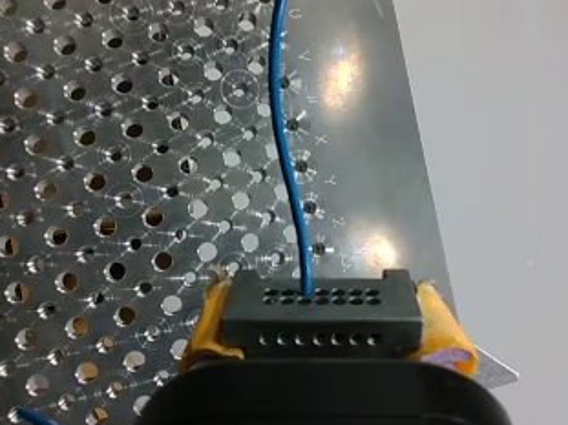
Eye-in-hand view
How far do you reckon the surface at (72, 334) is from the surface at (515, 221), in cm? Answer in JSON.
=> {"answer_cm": 22}
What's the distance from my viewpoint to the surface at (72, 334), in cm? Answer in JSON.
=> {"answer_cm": 24}
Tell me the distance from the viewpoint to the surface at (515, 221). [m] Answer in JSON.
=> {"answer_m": 0.29}
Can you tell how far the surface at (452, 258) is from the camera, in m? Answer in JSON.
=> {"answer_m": 0.28}
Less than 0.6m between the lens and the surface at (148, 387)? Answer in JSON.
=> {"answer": true}
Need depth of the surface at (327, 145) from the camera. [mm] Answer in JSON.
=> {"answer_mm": 260}
